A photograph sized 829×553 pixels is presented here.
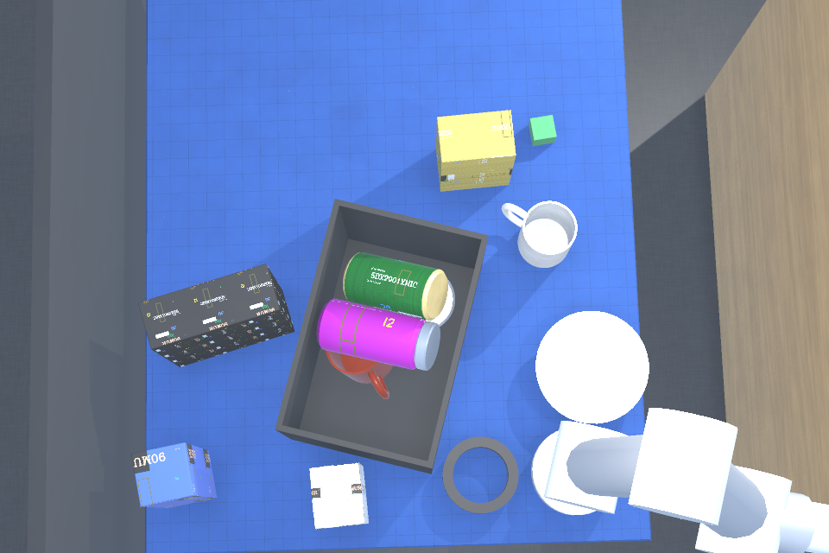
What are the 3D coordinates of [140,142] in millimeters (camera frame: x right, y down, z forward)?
(-420, -206, 2191)

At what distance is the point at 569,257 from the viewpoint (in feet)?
6.63

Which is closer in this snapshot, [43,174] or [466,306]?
[43,174]

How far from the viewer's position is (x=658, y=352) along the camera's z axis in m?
2.85

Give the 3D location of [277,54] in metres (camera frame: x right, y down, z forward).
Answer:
(-0.199, -0.323, 2.074)

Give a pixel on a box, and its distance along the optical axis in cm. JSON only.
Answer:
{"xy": [174, 476], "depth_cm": 177.1}

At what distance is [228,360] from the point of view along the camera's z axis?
2.00 m

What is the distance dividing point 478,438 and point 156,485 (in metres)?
0.45

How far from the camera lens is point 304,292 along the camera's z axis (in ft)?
6.61

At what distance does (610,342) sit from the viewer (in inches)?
78.43

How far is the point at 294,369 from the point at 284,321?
135mm

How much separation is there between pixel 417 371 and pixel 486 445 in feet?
0.47

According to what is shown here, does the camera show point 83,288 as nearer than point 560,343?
Yes

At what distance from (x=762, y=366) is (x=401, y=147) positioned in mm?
854

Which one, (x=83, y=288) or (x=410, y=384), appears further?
(x=410, y=384)

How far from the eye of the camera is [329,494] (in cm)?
183.4

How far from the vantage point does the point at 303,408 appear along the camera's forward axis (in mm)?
1969

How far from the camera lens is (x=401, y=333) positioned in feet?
5.88
